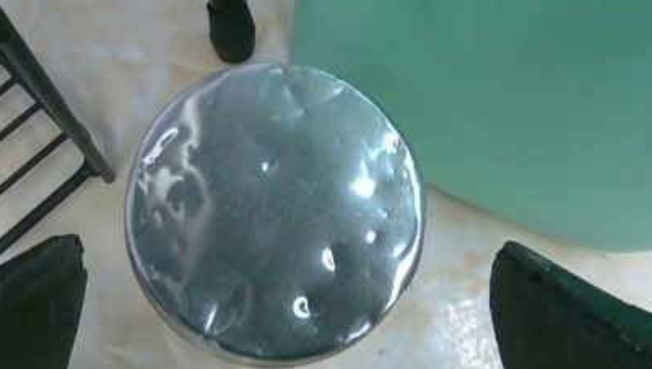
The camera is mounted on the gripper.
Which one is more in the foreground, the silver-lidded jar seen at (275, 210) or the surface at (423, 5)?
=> The silver-lidded jar seen at (275, 210).
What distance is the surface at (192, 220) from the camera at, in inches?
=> 4.9 inches.
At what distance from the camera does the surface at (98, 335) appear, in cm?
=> 26.2 centimetres.
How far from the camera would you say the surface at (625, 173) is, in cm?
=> 18.7 centimetres.
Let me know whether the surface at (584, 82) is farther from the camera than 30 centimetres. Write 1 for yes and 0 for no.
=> 0
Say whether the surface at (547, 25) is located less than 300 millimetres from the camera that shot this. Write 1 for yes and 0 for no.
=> 1
